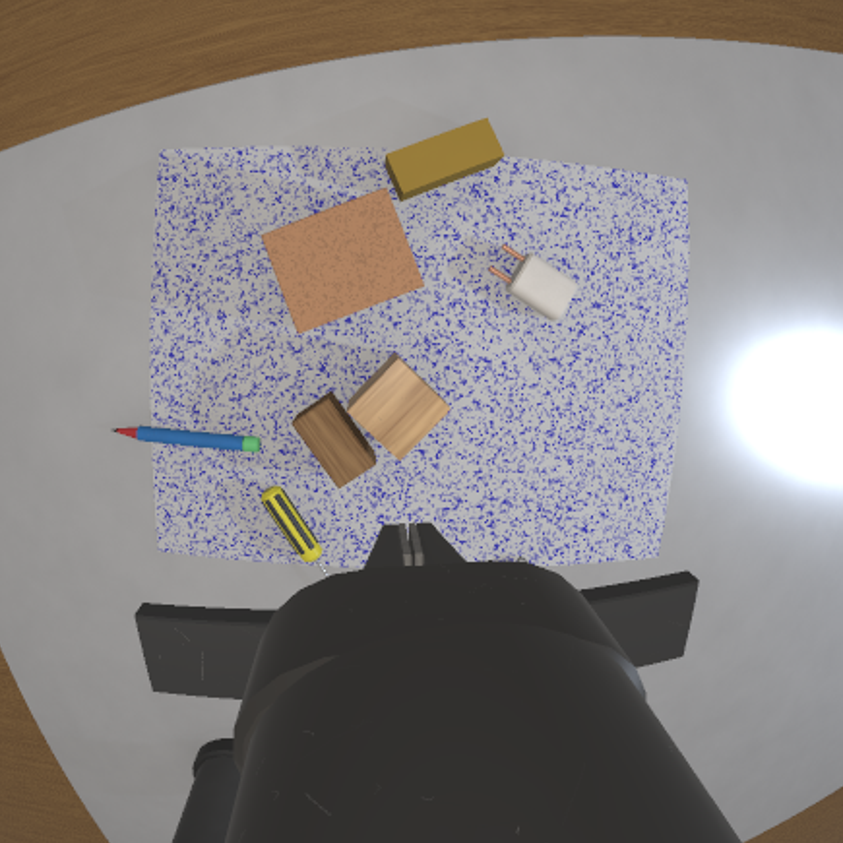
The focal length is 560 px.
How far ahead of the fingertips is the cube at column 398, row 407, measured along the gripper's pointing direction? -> roughly 21.3 cm
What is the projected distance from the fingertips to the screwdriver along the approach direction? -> roughly 24.4 cm
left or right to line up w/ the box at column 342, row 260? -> left
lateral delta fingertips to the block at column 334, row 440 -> left by 3.2 cm
